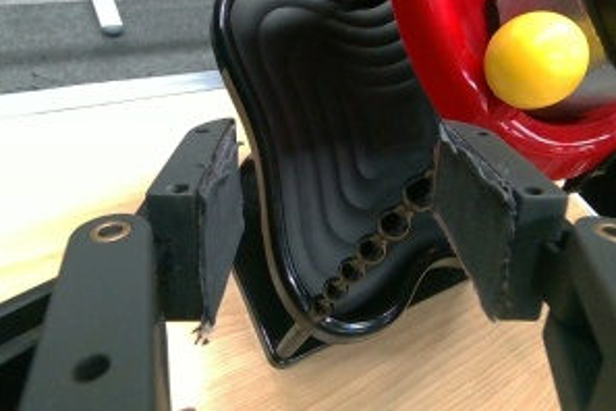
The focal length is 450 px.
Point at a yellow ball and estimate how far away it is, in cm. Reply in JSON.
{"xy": [536, 61], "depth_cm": 14.1}
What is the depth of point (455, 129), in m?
0.105
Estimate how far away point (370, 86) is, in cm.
40.0
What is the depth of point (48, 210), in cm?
41.5
